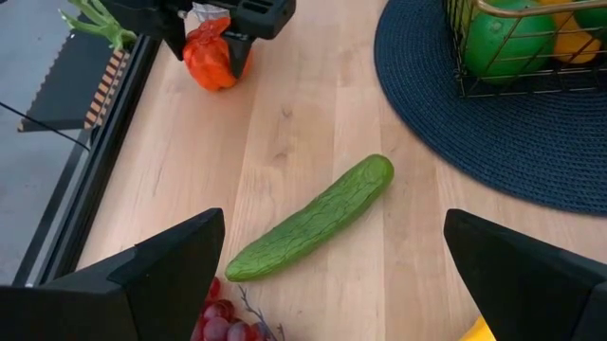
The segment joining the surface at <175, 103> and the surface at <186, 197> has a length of 13.0 cm.
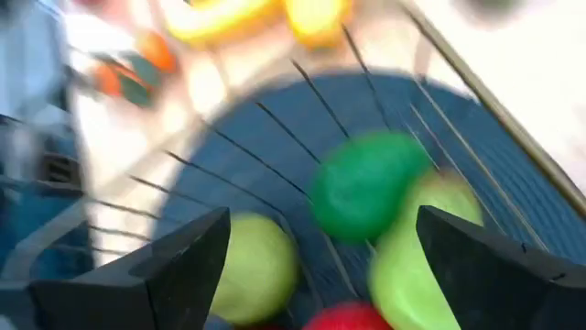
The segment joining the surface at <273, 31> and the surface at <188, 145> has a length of 15.1 cm.
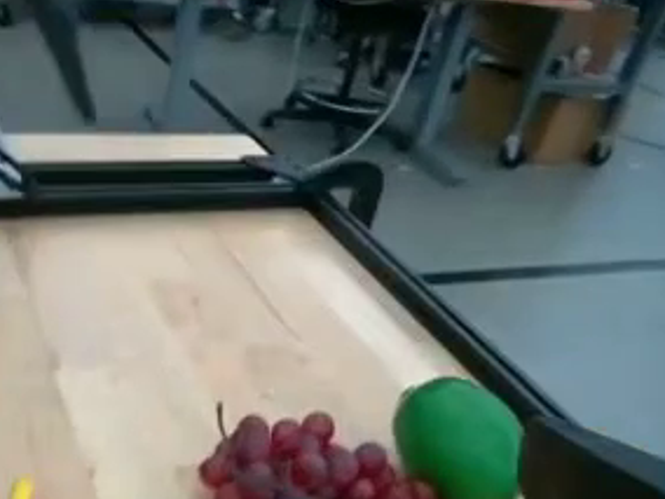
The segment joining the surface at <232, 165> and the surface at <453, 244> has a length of 211.9 cm.
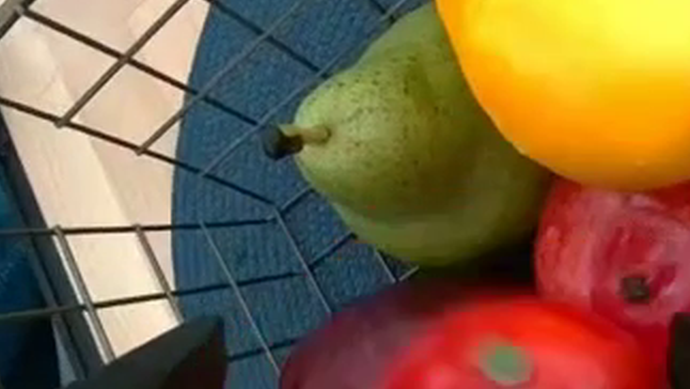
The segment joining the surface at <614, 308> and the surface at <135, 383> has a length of 9.5 cm.
